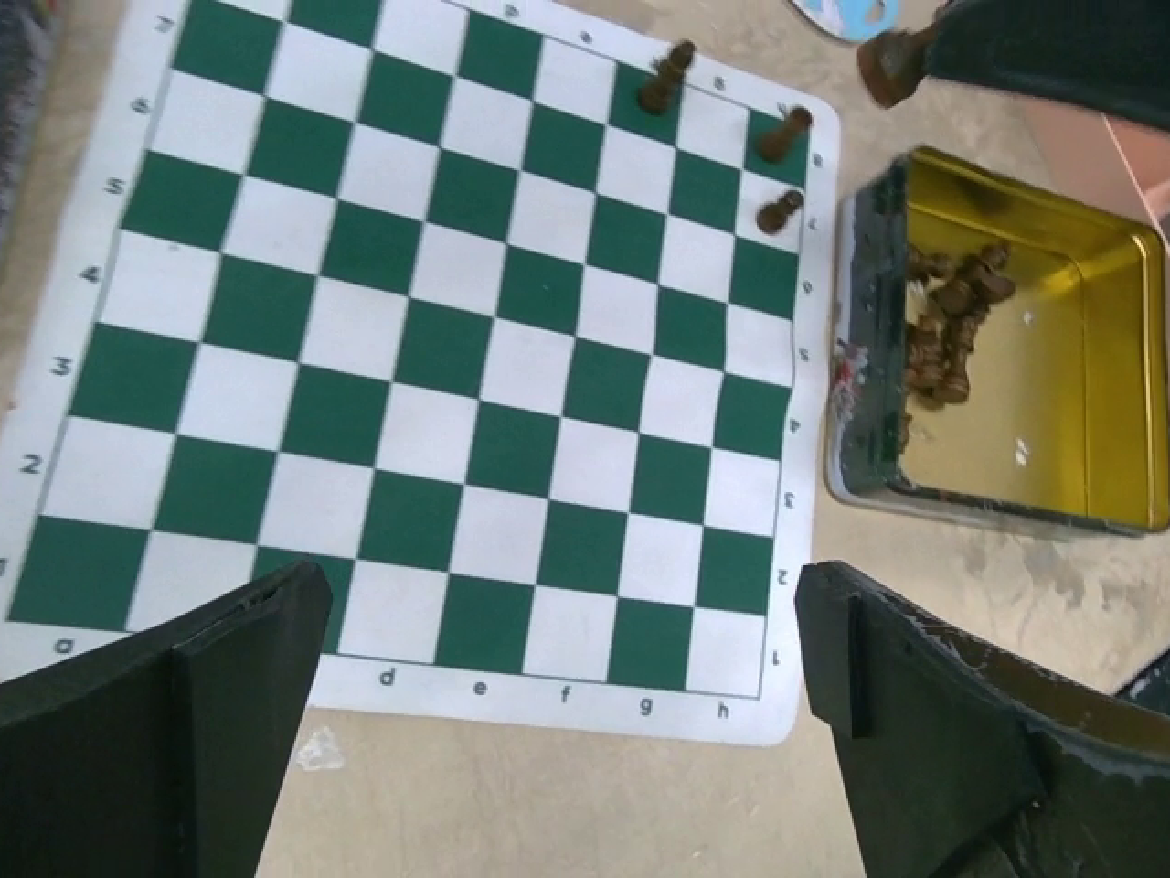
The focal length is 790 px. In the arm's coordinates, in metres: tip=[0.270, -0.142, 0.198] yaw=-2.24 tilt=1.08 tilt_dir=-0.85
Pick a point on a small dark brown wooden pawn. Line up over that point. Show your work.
Small dark brown wooden pawn: pixel (776, 141)
Spot straight below the gripper: (446, 602)
Offset right in the image ≈ 0.152 m
Offset up in the image ≈ 0.229 m
Image right, in the arm's axes = (cos(yaw), sin(yaw)) = (cos(-2.24), sin(-2.24)) = (-0.620, -0.784)
Image up, in the arm's axes = (-sin(yaw), cos(yaw)) = (0.784, -0.620)
Move = offset right · image right + offset up · image up = 0.152 · (-0.620, -0.784) + 0.229 · (0.784, -0.620) = (0.085, -0.261) m
New position = tip + move = (0.270, -0.142) + (0.085, -0.261) = (0.355, -0.403) m
Length of the move = √(0.085² + (-0.261)²) = 0.274 m
Lined up before moving (within 0.02 m)? 0.274 ≥ 0.02, so no
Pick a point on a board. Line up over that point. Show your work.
Board: pixel (426, 357)
Spot straight below the gripper: (446, 602)
Offset right in the image ≈ -0.012 m
Offset up in the image ≈ 0.101 m
Image right, in the arm's axes = (cos(yaw), sin(yaw)) = (cos(-2.24), sin(-2.24)) = (-0.620, -0.784)
Image up, in the arm's axes = (-sin(yaw), cos(yaw)) = (0.784, -0.620)
Move = offset right · image right + offset up · image up = -0.012 · (-0.620, -0.784) + 0.101 · (0.784, -0.620) = (0.087, -0.053) m
New position = tip + move = (0.270, -0.142) + (0.087, -0.053) = (0.357, -0.195) m
Length of the move = √(0.087² + (-0.053)²) = 0.102 m
Lined up before moving (within 0.02 m)? 0.102 ≥ 0.02, so no
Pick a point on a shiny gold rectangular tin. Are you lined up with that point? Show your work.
Shiny gold rectangular tin: pixel (1039, 456)
Spot straight below the gripper: (446, 602)
Offset right in the image ≈ 0.321 m
Offset up in the image ≈ 0.081 m
Image right, in the arm's axes = (cos(yaw), sin(yaw)) = (cos(-2.24), sin(-2.24)) = (-0.620, -0.784)
Image up, in the arm's axes = (-sin(yaw), cos(yaw)) = (0.784, -0.620)
Move = offset right · image right + offset up · image up = 0.321 · (-0.620, -0.784) + 0.081 · (0.784, -0.620) = (-0.136, -0.302) m
New position = tip + move = (0.270, -0.142) + (-0.136, -0.302) = (0.134, -0.444) m
Length of the move = √((-0.136)² + (-0.302)²) = 0.331 m
Lined up (within 0.02 m)? 0.331 ≥ 0.02, so no
